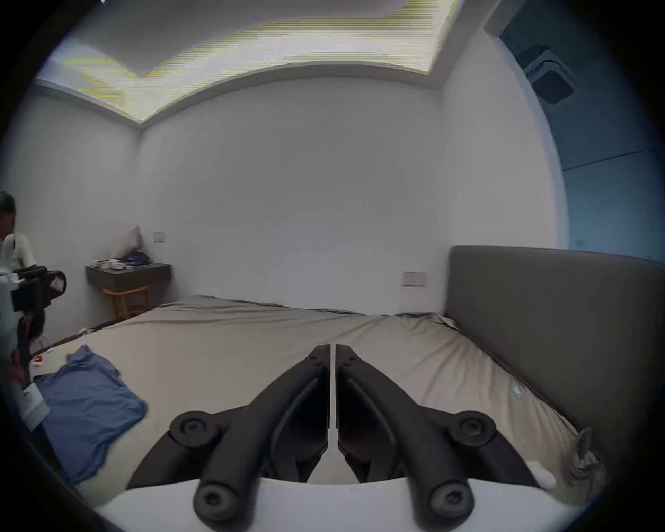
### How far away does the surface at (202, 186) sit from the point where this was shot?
The surface at (202, 186) sits about 130.0 centimeters away.

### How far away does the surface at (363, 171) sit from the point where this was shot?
The surface at (363, 171) sits about 121.8 centimeters away.

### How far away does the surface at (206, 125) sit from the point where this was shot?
The surface at (206, 125) sits about 122.6 centimeters away.

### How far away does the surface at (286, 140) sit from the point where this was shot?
The surface at (286, 140) sits about 122.1 centimeters away.

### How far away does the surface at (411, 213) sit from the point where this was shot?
The surface at (411, 213) sits about 122.5 centimeters away.

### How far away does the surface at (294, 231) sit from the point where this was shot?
The surface at (294, 231) sits about 129.5 centimeters away.

